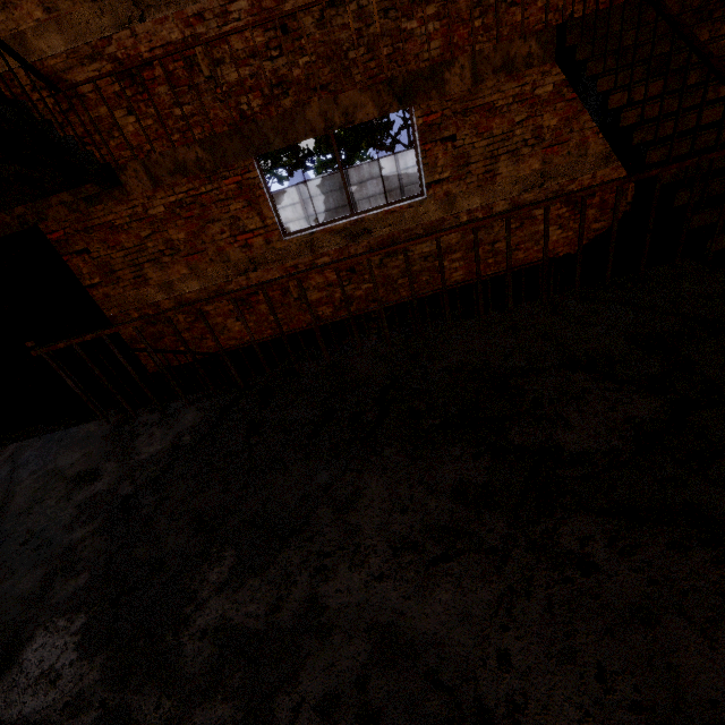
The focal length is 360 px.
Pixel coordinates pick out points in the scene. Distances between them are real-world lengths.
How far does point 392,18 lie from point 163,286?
551cm

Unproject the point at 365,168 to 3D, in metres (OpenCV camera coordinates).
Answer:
(0.16, -10.94, 20.41)

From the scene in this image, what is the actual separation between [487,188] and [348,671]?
683cm

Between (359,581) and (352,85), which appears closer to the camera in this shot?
(359,581)

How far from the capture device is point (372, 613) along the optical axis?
4.88ft

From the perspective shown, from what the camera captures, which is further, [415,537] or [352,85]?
[352,85]

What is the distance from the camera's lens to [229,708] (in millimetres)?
1356

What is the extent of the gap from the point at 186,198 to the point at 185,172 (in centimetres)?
179

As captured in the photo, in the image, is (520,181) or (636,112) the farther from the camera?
(520,181)

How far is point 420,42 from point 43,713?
7297 millimetres

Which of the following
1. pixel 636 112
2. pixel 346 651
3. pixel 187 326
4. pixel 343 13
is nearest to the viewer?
pixel 346 651

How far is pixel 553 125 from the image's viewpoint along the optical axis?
5.84 metres

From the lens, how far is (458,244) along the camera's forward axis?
6.78m

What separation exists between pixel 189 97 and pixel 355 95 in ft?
9.06

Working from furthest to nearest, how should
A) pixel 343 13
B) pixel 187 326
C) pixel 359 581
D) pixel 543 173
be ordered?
pixel 187 326 → pixel 543 173 → pixel 343 13 → pixel 359 581

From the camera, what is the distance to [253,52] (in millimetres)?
5000

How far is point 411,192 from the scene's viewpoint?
840 inches

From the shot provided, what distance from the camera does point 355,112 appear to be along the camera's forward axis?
417 cm

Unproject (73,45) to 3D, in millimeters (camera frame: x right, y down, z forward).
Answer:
(-3821, -4180, 4785)

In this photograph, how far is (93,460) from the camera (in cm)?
281

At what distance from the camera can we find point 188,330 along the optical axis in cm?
722

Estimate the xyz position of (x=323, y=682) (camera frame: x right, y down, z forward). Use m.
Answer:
(-0.15, 1.19, 1.35)

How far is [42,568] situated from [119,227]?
5.69 meters
